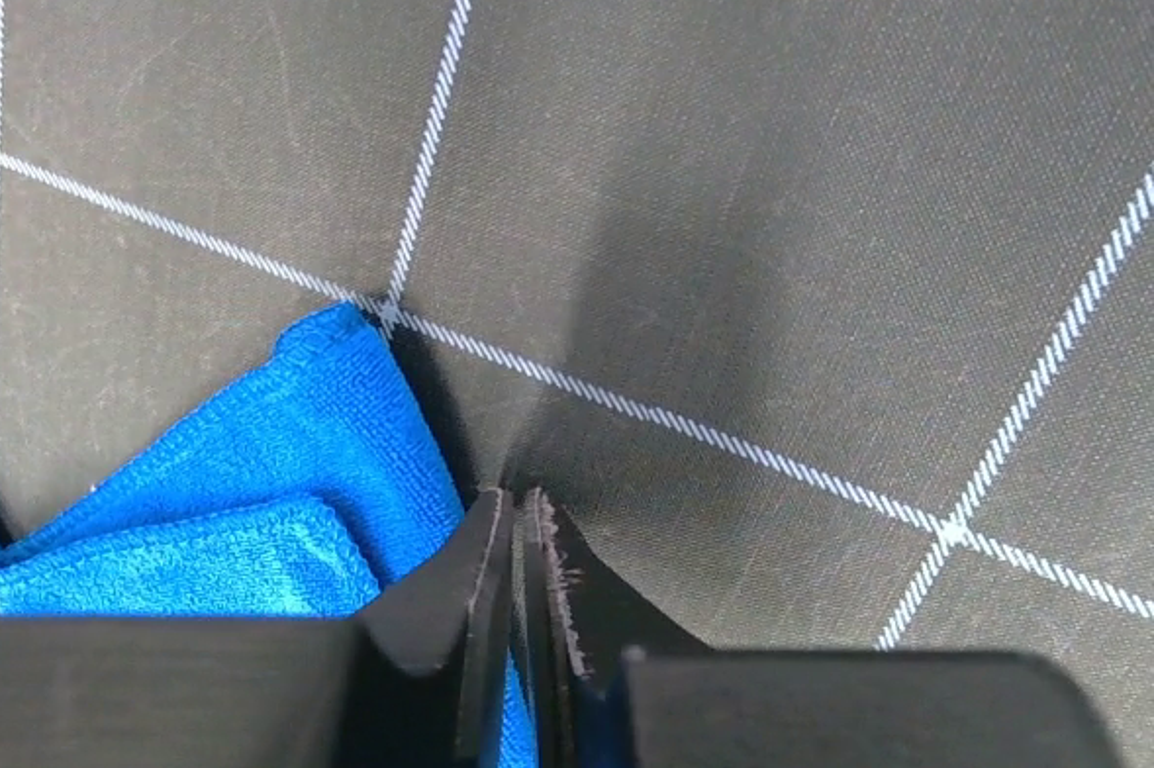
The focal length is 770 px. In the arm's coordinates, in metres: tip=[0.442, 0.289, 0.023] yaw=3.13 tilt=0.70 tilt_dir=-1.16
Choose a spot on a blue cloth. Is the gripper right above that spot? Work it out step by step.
Blue cloth: pixel (298, 494)
Where the gripper would land: (515, 508)
Gap right in the image: about -0.047 m
Gap up in the image: about -0.002 m
Image right, in the arm's axes = (cos(yaw), sin(yaw)) = (cos(3.13), sin(3.13)) = (-1.000, 0.012)
Image up, in the arm's axes = (-sin(yaw), cos(yaw)) = (-0.012, -1.000)
Move = gap right * image right + gap up * image up = -0.047 * (-1.000, 0.012) + (-0.002) * (-0.012, -1.000) = (0.047, 0.001) m
New position = tip + move = (0.442, 0.289) + (0.047, 0.001) = (0.489, 0.290) m
Length of the move = sqrt(0.047^2 + 0.001^2) = 0.047 m
Lined up (within 0.02 m)? 0.047 >= 0.02, so no
